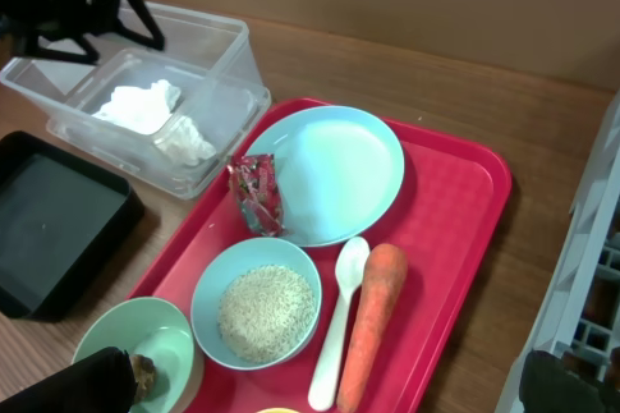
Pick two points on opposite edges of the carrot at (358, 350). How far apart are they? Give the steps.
Real span: about 14.4 cm
Edge pixels: (339, 410), (393, 246)
Apparent span = sqrt((393 - 339)^2 + (410 - 246)^2) = 173 px
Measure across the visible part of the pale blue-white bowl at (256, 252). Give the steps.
Real span: about 11.7 cm
Edge pixels: (256, 238), (256, 368)
Apparent span = 368 - 238 = 130 px
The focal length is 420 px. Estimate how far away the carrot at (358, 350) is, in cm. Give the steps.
Depth = focal length * real span / apparent span = 420 * 14.4 / 173 = 35.0 cm
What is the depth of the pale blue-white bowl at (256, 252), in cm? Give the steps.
Depth = focal length * real span / apparent span = 420 * 11.7 / 130 = 37.8 cm
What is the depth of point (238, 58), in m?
0.466
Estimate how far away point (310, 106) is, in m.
0.517
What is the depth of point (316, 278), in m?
0.370
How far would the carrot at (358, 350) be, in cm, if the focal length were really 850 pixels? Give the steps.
Depth = focal length * real span / apparent span = 850 * 14.4 / 173 = 70.8 cm
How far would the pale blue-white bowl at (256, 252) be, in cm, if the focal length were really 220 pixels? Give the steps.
Depth = focal length * real span / apparent span = 220 * 11.7 / 130 = 19.8 cm
